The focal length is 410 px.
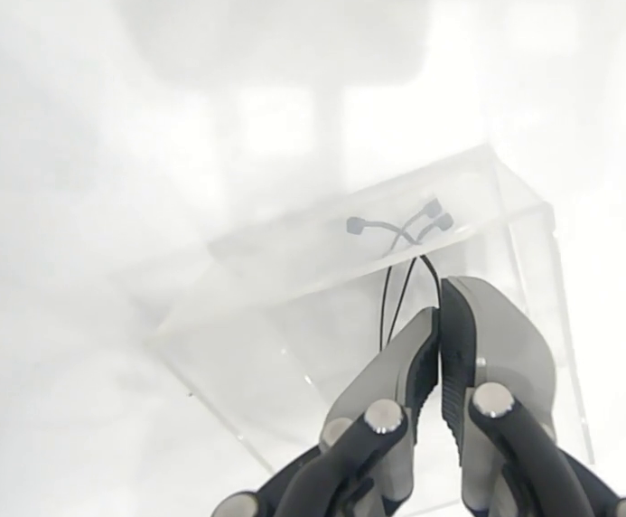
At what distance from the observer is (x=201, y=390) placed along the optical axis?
164 mm

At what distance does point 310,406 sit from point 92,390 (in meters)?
0.075

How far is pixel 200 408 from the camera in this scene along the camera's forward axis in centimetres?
16.8

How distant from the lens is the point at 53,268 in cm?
14.7

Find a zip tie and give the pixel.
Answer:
[434,272]

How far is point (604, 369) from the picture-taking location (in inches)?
5.27

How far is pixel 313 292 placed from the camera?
0.451ft

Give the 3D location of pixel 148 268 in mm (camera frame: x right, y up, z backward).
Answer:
(-46, -5, -143)

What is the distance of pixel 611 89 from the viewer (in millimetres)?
96

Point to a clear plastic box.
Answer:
[258, 283]

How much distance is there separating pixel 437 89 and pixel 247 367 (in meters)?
0.112

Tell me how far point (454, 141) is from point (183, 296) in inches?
3.81

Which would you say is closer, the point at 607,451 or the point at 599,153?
the point at 599,153

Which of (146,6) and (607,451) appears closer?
(146,6)

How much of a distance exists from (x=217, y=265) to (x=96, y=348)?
0.055 metres

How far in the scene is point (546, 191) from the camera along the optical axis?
0.110 metres

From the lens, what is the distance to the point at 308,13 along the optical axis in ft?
0.345

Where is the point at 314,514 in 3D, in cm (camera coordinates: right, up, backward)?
(0.0, -4.2, -6.5)
